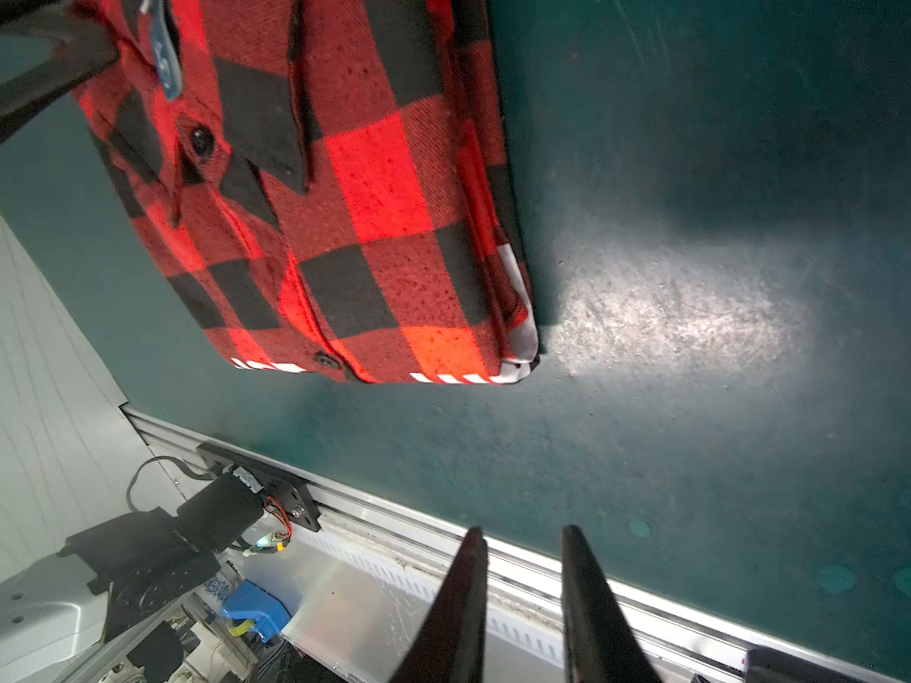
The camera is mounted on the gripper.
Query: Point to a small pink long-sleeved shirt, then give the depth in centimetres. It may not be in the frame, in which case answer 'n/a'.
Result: n/a
